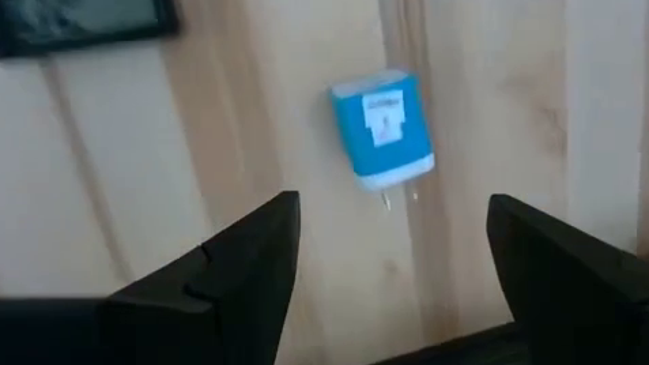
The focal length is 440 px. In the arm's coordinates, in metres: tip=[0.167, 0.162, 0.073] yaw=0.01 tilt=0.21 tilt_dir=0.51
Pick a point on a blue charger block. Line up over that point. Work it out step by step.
Blue charger block: pixel (376, 101)
Where the gripper would land: (351, 144)
Error right in the image ~ 0.009 m
Error up in the image ~ 0.016 m
Image right, in the arm's axes = (cos(yaw), sin(yaw)) = (cos(0.01), sin(0.01)) = (1.000, 0.010)
Image up, in the arm's axes = (-sin(yaw), cos(yaw)) = (-0.010, 1.000)
Move = error right * image right + error up * image up = 0.009 * (1.000, 0.010) + 0.016 * (-0.010, 1.000) = (0.009, 0.016) m
Goal = tip + move = (0.167, 0.162) + (0.009, 0.016) = (0.176, 0.178) m
Distance to move = sqrt(0.009**2 + 0.016**2) = 0.018 m
Lined up before the move (within 0.02 m)? 0.018 < 0.02, so yes
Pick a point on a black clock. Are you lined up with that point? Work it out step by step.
Black clock: pixel (64, 2)
Where the gripper would land: (351, 144)
Error right in the image ~ -0.098 m
Error up in the image ~ 0.052 m
Image right, in the arm's axes = (cos(yaw), sin(yaw)) = (cos(0.01), sin(0.01)) = (1.000, 0.010)
Image up, in the arm's axes = (-sin(yaw), cos(yaw)) = (-0.010, 1.000)
Move = error right * image right + error up * image up = -0.098 * (1.000, 0.010) + 0.052 * (-0.010, 1.000) = (-0.099, 0.051) m
Goal = tip + move = (0.167, 0.162) + (-0.099, 0.051) = (0.068, 0.213) m
Distance to move = sqrt((-0.099)**2 + 0.051**2) = 0.111 m
Lined up (within 0.02 m)? 0.111 >= 0.02, so no
